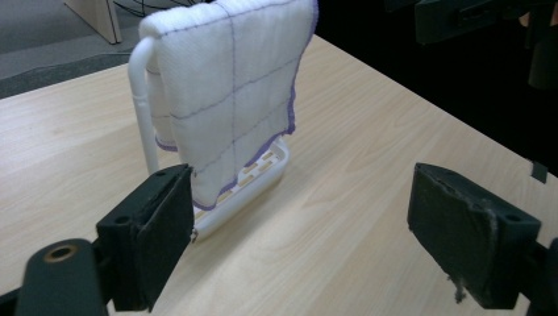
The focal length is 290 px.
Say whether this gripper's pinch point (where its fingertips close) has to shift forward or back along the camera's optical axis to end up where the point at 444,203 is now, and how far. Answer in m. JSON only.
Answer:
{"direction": "back", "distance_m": 0.036}

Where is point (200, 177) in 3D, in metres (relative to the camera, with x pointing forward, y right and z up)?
(0.195, -0.053, -0.013)

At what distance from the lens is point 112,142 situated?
0.326m

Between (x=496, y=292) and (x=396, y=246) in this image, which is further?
(x=396, y=246)

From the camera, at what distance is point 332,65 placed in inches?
21.38

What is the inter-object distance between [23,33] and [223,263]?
1.837 metres

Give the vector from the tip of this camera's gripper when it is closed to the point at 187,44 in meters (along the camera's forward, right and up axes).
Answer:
(0.025, -0.054, 0.063)

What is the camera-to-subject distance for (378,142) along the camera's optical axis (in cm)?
41.9

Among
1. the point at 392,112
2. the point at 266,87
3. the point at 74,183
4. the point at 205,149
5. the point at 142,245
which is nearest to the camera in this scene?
the point at 142,245

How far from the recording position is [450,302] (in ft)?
0.922

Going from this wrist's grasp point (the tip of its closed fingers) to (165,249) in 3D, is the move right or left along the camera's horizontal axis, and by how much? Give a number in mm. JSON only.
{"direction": "left", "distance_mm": 39}

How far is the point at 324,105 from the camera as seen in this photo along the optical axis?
0.452 m

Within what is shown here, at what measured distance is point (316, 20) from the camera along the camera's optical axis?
0.221 meters

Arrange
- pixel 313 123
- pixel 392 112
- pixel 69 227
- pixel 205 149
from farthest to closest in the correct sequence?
pixel 392 112, pixel 313 123, pixel 69 227, pixel 205 149

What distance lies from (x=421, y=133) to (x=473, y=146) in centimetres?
8.9

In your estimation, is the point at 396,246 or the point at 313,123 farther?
the point at 313,123

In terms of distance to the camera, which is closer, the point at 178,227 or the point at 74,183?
the point at 178,227

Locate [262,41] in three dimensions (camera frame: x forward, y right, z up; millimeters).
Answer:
(182, -11, 75)

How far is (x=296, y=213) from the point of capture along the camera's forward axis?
313 mm

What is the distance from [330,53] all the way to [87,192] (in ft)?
1.572

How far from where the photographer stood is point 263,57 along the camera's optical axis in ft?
0.625

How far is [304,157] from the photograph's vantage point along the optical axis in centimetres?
37.0

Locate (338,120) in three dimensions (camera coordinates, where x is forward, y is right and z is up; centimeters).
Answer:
(43.5, 9.1, 5.7)

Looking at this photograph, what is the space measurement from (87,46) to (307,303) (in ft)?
5.645

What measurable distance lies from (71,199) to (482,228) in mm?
324

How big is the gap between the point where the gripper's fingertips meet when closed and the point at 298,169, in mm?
243
